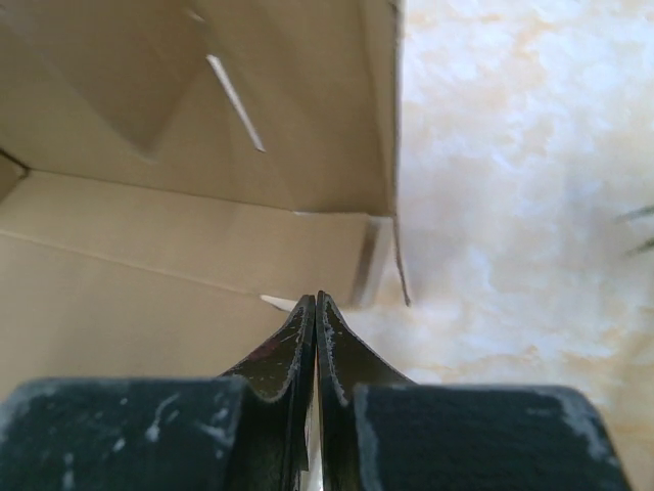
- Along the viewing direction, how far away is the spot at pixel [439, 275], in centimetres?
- 22.5 centimetres from the camera.
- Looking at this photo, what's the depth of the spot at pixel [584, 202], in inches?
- The spot at pixel [584, 202] sits about 8.8 inches away.
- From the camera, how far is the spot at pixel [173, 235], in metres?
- 0.276 metres or so.
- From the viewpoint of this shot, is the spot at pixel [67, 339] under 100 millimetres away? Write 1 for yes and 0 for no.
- 0
